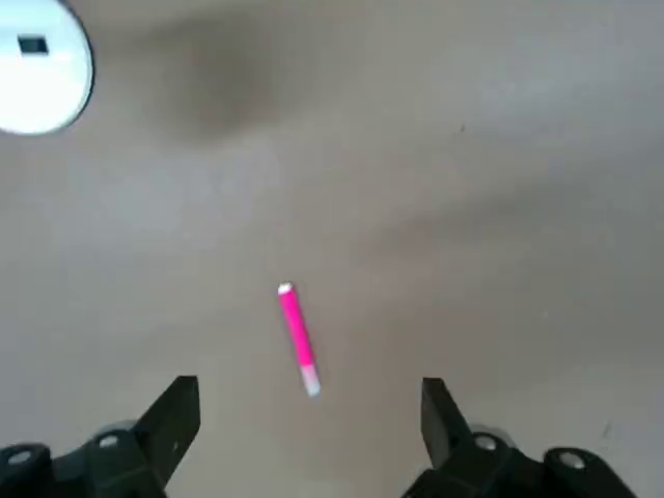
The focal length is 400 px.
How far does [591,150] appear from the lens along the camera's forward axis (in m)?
0.41

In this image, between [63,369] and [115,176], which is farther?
[63,369]

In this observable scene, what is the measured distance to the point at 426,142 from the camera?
1.345 ft

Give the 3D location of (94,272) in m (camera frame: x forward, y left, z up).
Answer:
(0.447, 0.267, -0.020)

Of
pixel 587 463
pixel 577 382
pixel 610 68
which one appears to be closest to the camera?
pixel 587 463

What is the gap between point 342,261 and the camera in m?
0.44

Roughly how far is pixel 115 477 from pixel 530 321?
455mm

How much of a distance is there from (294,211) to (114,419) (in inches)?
13.40

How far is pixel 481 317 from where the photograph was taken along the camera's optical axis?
17.69 inches

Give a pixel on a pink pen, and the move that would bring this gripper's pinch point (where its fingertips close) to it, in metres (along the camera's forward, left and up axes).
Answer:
(299, 337), offset (0.292, 0.030, -0.041)

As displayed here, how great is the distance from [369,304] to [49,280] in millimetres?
362

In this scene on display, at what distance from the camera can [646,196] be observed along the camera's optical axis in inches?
16.45

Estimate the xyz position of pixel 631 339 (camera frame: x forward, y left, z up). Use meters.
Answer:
(0.453, -0.338, -0.097)

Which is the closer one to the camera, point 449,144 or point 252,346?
point 449,144

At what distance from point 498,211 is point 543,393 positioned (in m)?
0.23

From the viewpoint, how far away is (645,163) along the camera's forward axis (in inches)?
16.16

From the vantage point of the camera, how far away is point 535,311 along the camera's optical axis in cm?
44.7

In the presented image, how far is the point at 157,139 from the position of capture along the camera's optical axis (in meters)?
0.41
